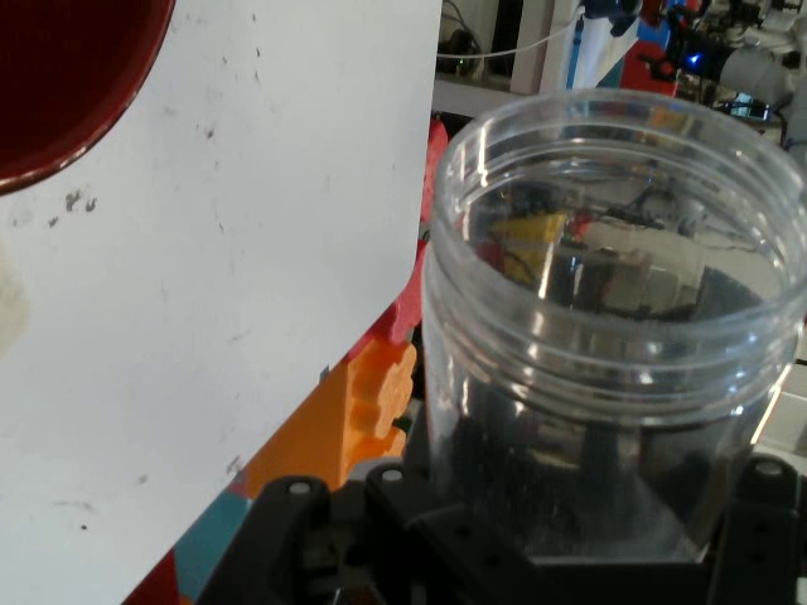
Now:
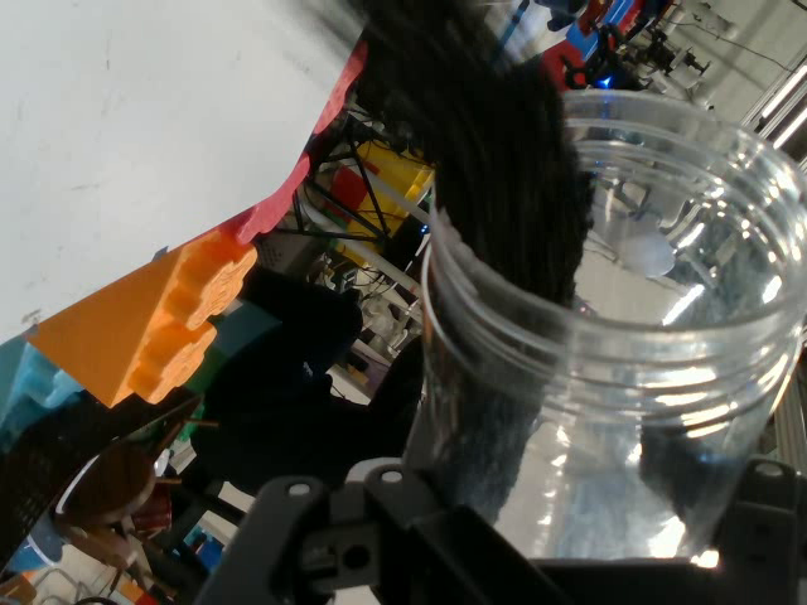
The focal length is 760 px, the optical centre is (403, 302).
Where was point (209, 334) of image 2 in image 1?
[399, 438]
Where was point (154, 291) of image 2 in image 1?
[337, 416]
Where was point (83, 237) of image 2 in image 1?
[254, 381]
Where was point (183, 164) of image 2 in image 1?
[315, 288]
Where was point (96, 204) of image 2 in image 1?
[254, 349]
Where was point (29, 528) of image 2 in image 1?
out of view
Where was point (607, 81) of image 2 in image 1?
[695, 58]
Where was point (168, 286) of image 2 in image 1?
[347, 406]
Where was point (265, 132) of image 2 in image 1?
[377, 235]
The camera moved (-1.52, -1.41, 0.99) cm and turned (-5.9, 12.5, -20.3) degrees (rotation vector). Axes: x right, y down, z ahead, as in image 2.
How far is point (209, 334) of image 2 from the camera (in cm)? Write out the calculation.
Match in image 1: (399, 438)
Lens distortion: small
Corrected for the turn = (399, 438) rotated by (5.9, -12.5, 20.3) degrees = (200, 323)
Shift in y = 323 - 334 = -11 px
Pixels from centre = 323 - 302 = 21 px
Depth = (focal length * move down - pixels from centre * move ahead) / shift = (760 * (-1.41) - 21 * 0.99) / (-11) = (-1071.6 - 20.79) / (-11) = -1092.39 / (-11) = 99.3 cm
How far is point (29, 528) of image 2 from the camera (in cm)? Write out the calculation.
Match in image 1: out of view, so can't triangulate
Depth by eye ~ 100.3 cm
